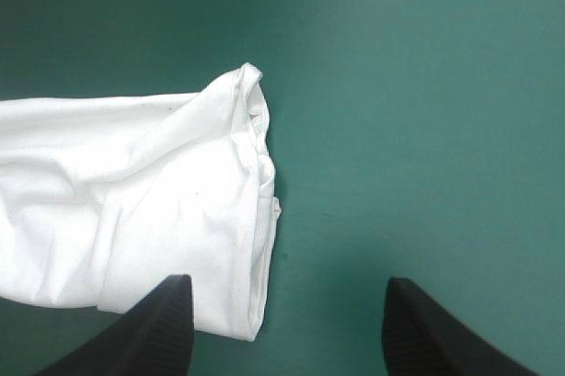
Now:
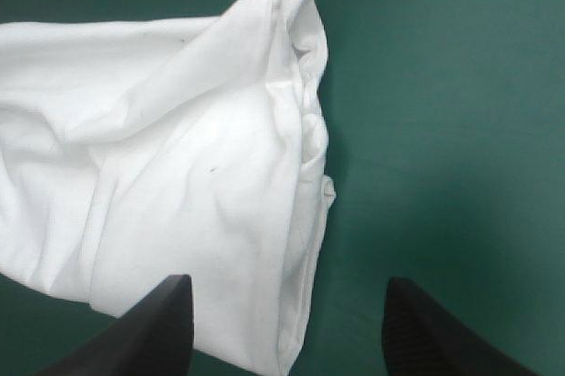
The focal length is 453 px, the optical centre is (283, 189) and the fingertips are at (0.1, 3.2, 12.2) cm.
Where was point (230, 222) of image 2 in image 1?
[214, 224]
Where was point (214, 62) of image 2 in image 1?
[195, 122]
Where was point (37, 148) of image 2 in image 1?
[45, 190]
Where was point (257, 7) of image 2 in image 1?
[224, 86]
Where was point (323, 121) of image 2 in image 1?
[270, 159]
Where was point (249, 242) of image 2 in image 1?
[228, 237]
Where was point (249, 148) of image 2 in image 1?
[222, 176]
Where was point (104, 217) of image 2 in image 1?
[110, 234]
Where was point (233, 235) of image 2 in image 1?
[216, 234]
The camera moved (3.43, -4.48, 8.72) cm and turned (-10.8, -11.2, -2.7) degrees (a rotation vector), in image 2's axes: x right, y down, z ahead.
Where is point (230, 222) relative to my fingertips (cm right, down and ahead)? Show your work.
Same point in image 1: (214, 224)
Lens distortion: small
Without the rotation = (214, 224) rotated by (10.8, 11.2, 2.7) degrees = (304, 137)
Parallax in y = 137 − 222 = -85 px
Pixels from centre = 137 − 189 = -52 px
Depth = (focal length × move down − pixels from centre × move ahead) ÷ parallax = (453 × (-4.48) − (-52) × 8.72) ÷ (-85) = (-2029.44 − (-453.44)) ÷ (-85) = -1576 ÷ (-85) = 18.5 cm
Right of the camera = (x − centre x) × depth ÷ focal length = (230 − 283) × 18.5 ÷ 453 = -2.2 cm
Down from the camera = (y − centre y) × depth ÷ focal length = (222 − 189) × 18.5 ÷ 453 = 1.3 cm
Offset = (right, down, depth) − fingertips = (-2.2, 1.3, 18.5) − (0.1, 3.2, 12.2) = (-2.3, -1.9, 6.3) cm
Would closing now pinch that exact spot? no
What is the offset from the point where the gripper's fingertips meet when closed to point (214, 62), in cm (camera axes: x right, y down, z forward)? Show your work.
Same point in image 1: (195, 122)
Lens distortion: small
Without the rotation = (195, 122) rotated by (10.8, 11.2, 2.7) degrees = (288, 31)
Parallax in x = 288 − 214 = 74 px
Pixels from centre = 288 − 283 = 5 px
Depth = (focal length × move right − pixels from centre × move ahead) ÷ parallax = (453 × 3.43 − 5 × 8.72) ÷ 74 = (1553.79 − 43.6) ÷ 74 = 1510.19 ÷ 74 = 20.4 cm
Right of the camera = (x − centre x) × depth ÷ focal length = (214 − 283) × 20.4 ÷ 453 = -3.1 cm
Down from the camera = (y − centre y) × depth ÷ focal length = (62 − 189) × 20.4 ÷ 453 = -5.7 cm
Offset = (right, down, depth) − fingertips = (-3.1, -5.7, 20.4) − (0.1, 3.2, 12.2) = (-3.2, -8.9, 8.2) cm
Would closing now pinch that exact spot? no
